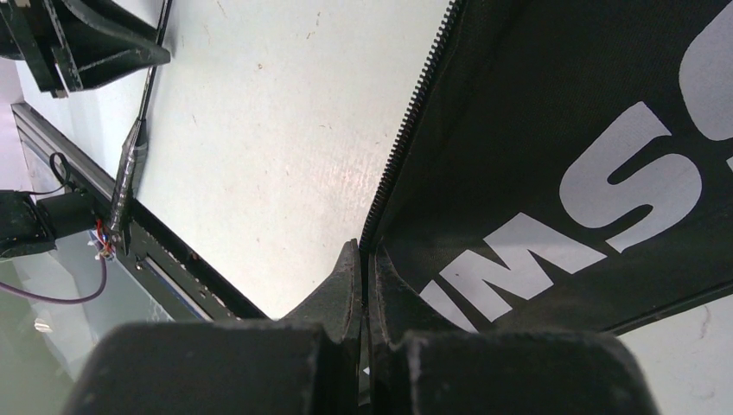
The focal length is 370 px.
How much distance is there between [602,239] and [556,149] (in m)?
0.050

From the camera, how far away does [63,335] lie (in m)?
0.916

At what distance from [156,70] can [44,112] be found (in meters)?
0.395

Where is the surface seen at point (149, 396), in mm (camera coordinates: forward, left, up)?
(30, 18, -15)

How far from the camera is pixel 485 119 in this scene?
0.190m

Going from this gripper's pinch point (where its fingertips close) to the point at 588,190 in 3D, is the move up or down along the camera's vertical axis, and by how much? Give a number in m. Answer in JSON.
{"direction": "up", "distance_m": 0.025}

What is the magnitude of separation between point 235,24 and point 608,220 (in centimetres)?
29.0

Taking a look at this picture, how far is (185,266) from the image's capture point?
478 millimetres

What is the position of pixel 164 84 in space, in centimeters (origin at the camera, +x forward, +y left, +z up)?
(37.5, 20.8, 12.5)

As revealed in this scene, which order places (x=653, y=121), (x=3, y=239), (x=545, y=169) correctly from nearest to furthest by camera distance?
1. (x=653, y=121)
2. (x=545, y=169)
3. (x=3, y=239)

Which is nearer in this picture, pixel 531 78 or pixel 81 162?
pixel 531 78

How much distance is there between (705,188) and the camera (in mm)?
154

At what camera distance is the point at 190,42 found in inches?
13.00

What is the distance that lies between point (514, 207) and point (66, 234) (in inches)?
24.98

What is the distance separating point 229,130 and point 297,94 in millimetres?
96

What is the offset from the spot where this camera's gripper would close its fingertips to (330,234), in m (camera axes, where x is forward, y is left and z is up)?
(0.155, 0.030, -0.005)

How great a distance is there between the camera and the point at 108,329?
2.569ft

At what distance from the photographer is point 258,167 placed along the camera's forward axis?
329mm

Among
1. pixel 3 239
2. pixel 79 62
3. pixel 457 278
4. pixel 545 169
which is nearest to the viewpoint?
pixel 545 169

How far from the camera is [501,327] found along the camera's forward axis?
0.232 meters

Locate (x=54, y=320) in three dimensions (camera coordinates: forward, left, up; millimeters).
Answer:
(919, 785, -281)

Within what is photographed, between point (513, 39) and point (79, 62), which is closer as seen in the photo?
point (513, 39)

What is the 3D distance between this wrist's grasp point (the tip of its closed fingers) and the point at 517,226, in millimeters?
99

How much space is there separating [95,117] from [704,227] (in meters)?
0.629

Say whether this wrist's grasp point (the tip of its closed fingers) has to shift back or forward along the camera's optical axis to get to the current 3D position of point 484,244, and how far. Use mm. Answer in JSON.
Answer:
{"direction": "forward", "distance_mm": 68}

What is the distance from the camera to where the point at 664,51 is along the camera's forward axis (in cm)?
14.7

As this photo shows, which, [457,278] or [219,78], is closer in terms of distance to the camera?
[457,278]
